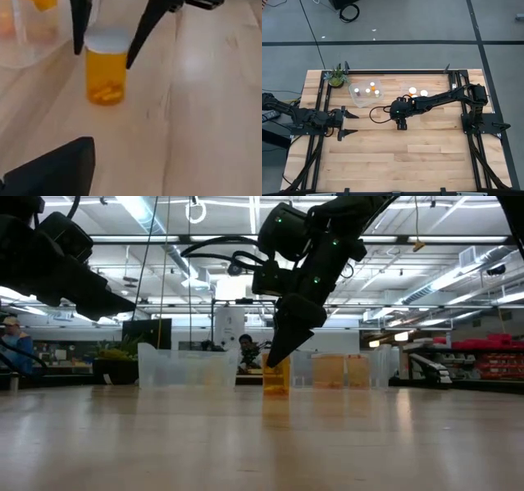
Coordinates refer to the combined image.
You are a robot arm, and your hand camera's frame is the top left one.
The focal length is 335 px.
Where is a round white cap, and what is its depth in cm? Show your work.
Location: (107, 40)
Opposite edges: (84, 41), (129, 41)
Apparent span = 129 - 84 = 45 px
Physical span: about 4.0 cm
Distance from the camera = focal length * physical span / apparent span = 335 * 4.0 / 45 = 29.8 cm
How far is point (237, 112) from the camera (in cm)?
35.8
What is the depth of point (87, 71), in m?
0.317
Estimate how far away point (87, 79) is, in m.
0.323
